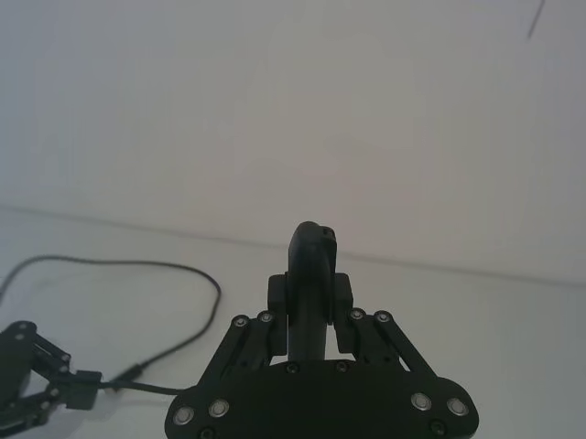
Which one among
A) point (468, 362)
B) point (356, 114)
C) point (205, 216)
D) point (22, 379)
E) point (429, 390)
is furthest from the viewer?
point (205, 216)

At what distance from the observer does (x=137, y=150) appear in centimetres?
61.0

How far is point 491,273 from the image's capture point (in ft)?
1.700

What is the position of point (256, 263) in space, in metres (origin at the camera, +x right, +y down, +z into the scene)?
(-0.055, 0.064, 0.524)

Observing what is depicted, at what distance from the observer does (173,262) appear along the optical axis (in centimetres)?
52.5

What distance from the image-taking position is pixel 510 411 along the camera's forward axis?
326 mm

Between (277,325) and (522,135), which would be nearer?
(277,325)

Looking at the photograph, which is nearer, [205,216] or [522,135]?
[522,135]

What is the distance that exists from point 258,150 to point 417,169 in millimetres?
235

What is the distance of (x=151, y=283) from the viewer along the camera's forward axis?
479mm

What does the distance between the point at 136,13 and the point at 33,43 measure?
0.209 m

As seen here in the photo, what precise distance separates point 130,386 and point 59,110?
519mm

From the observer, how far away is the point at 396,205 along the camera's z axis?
531 mm

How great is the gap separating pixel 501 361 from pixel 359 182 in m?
0.285

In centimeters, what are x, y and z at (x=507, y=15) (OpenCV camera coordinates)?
(24.1, -23.2, 40.3)

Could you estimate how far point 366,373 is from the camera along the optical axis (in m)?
0.110

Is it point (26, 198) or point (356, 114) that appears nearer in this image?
point (356, 114)

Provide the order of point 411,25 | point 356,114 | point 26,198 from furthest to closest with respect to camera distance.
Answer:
point 26,198, point 356,114, point 411,25

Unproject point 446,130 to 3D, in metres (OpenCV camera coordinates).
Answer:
(0.199, -0.117, 0.470)

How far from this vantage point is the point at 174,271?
50.7cm

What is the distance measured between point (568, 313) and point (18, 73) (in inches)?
35.95

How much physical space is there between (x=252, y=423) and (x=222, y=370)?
3.2 cm

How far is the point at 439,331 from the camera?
16.15 inches
